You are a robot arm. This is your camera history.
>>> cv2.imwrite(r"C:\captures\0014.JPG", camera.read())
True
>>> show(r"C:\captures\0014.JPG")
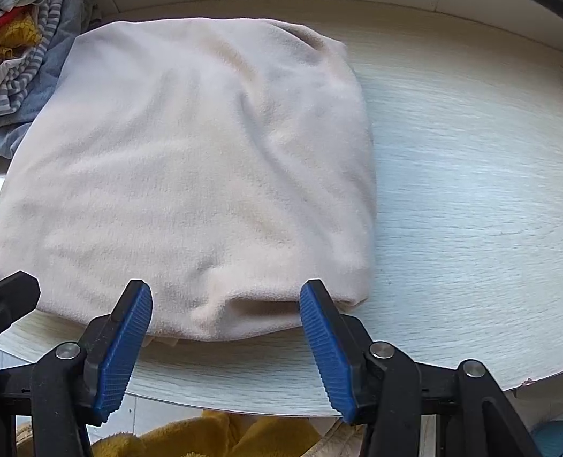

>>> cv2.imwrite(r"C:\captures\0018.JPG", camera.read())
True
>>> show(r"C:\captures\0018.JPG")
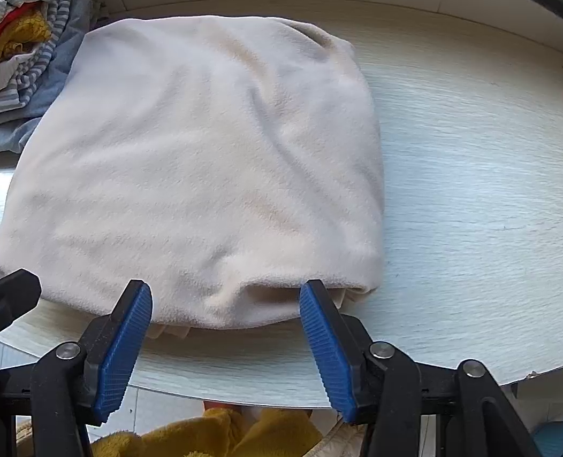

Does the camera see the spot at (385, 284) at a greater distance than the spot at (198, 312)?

Yes.

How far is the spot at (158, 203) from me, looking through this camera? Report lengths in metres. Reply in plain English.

The camera is 0.173 m from the spot at (158, 203).

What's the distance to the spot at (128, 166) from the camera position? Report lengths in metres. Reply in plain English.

Around 0.178 m.

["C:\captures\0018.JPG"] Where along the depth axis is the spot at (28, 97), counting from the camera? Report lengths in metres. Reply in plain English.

The spot at (28, 97) sits about 0.204 m away.

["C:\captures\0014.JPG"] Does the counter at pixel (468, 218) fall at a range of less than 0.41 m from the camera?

Yes.

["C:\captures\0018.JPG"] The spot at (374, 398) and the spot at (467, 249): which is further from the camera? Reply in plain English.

It would be the spot at (467, 249).

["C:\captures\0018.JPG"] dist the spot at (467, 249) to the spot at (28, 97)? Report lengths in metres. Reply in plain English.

Just about 0.383 m.

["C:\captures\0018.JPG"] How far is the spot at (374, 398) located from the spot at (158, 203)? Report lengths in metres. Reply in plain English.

It comes to 0.148 m.

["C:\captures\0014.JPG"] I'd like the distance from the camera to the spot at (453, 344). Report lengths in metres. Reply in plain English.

Maybe 0.204 m.

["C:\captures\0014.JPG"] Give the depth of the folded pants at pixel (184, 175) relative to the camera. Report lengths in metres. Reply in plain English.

Estimated at 0.178 m.

